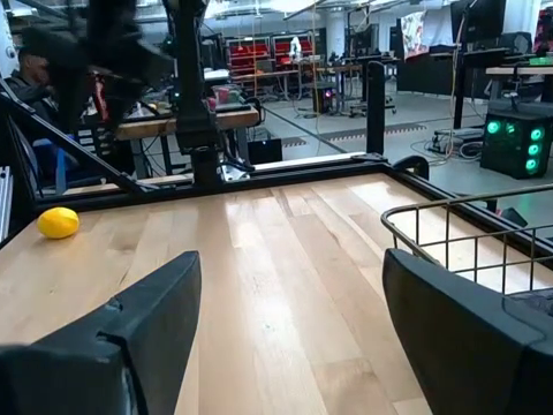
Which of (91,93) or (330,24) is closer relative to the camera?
(91,93)

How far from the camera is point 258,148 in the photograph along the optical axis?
2.496 m

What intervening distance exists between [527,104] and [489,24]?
0.796 metres

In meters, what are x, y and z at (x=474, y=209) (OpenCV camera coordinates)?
(0.281, 0.003, 0.552)

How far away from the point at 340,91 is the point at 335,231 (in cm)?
444.5

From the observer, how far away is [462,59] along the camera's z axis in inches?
138.85

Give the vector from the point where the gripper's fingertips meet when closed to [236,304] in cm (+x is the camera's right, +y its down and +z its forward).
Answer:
(-4.7, 8.5, 29.0)

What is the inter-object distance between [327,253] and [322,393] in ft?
0.740

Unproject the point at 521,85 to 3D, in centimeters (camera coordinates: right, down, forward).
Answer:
(225.8, -112.4, 359.2)

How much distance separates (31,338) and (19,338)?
0.014 metres

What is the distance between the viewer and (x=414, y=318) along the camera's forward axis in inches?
3.55

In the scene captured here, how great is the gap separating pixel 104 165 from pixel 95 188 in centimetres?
14.7

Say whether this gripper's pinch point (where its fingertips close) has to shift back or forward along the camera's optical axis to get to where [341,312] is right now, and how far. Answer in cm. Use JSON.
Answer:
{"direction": "forward", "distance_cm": 26.8}

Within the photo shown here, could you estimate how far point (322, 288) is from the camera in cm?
41.9

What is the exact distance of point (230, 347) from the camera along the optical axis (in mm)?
339

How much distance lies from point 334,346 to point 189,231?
330 mm

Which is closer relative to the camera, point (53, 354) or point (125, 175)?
point (53, 354)

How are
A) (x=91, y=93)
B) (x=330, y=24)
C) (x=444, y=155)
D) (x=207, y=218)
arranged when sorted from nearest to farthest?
1. (x=91, y=93)
2. (x=207, y=218)
3. (x=444, y=155)
4. (x=330, y=24)

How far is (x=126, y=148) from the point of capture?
6.877 feet

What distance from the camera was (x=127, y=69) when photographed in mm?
441

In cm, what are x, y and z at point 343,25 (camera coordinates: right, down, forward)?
(81.2, -220.1, 459.7)

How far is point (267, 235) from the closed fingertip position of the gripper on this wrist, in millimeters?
448

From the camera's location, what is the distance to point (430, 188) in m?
0.645

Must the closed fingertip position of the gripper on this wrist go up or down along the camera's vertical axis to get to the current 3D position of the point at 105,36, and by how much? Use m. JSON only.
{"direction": "up", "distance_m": 0.212}

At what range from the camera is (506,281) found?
41.0cm

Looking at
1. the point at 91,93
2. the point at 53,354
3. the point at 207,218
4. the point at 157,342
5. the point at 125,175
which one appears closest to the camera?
the point at 53,354

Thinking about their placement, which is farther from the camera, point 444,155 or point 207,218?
point 444,155
